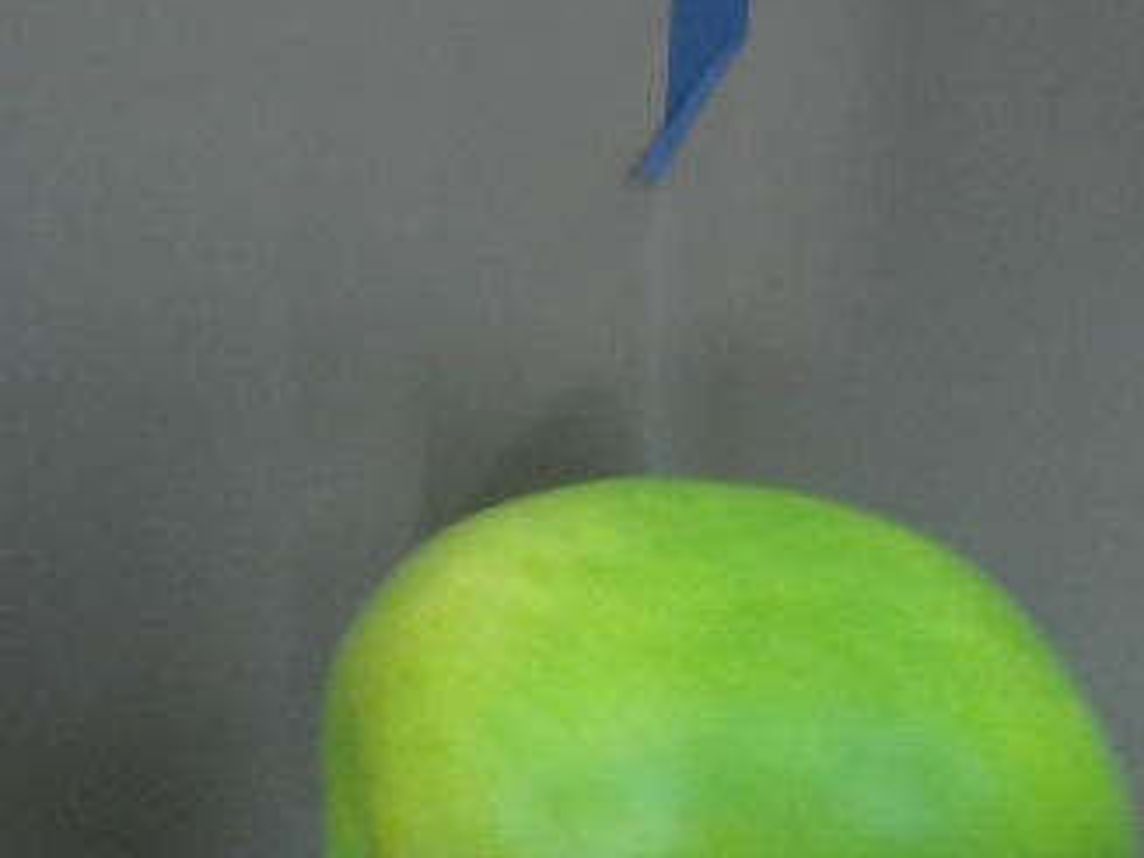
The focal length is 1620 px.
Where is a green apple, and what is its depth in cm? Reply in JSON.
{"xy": [739, 849], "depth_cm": 15.9}
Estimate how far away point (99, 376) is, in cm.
19.2
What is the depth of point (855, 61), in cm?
20.3
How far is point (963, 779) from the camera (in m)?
0.168
